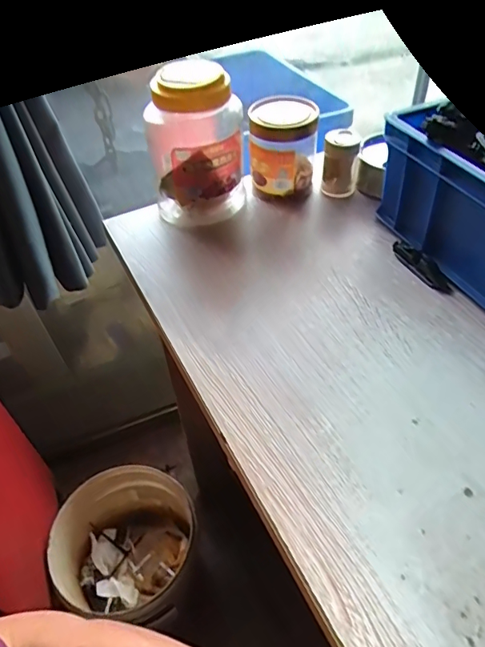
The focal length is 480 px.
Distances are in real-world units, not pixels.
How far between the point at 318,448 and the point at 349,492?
4.2 centimetres

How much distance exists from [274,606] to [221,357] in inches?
21.68

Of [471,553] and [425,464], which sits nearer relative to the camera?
[471,553]

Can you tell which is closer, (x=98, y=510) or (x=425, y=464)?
(x=425, y=464)

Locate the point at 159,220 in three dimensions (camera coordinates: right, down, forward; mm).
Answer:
(-114, -141, 654)

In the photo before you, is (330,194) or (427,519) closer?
(427,519)

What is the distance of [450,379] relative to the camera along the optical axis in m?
0.423

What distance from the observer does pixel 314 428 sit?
39.8cm

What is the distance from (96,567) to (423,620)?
2.595 feet

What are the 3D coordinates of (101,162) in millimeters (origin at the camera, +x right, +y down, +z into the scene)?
(-312, -356, 1054)

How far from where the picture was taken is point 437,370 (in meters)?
0.432

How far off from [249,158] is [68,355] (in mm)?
873

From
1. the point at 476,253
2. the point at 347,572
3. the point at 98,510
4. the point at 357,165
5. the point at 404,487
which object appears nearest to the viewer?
the point at 347,572

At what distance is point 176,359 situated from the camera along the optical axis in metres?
0.450

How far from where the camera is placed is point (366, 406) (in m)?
0.413

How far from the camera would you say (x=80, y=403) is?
1.436 meters

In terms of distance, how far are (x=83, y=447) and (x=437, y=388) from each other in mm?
976

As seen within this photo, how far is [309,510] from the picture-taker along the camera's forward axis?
13.89 inches

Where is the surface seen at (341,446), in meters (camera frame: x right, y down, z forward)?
(0.080, 0.100, 0.388)

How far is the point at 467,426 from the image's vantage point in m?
0.391

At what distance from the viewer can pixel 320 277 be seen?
52.3 centimetres

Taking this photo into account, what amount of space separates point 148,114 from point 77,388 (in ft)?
3.279

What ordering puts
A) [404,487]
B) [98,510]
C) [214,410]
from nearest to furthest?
1. [404,487]
2. [214,410]
3. [98,510]
